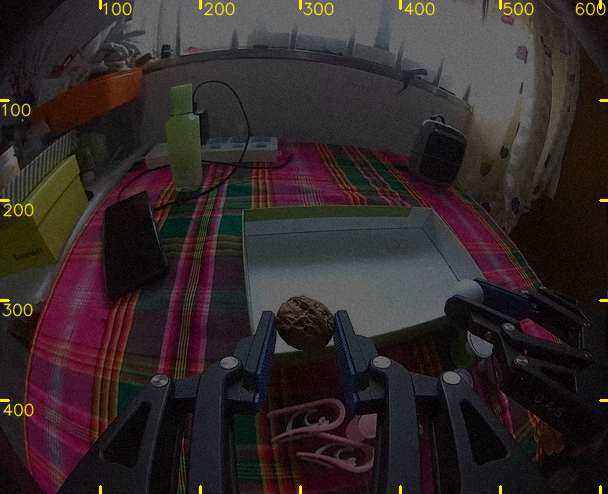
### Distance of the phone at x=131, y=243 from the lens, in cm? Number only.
20.6

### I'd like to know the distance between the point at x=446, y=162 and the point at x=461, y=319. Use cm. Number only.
39.3

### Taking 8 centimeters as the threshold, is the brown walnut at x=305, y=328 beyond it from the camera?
yes

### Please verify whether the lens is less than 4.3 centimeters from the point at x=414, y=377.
no

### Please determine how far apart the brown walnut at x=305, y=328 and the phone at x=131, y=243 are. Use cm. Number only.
21.9

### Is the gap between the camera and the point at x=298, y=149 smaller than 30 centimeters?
no

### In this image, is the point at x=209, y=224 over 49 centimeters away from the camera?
no

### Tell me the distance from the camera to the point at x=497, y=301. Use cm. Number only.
12.2

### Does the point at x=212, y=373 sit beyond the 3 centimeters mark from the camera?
yes

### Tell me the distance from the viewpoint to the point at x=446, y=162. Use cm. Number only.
37.8

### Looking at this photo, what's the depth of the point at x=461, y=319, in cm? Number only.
12.0

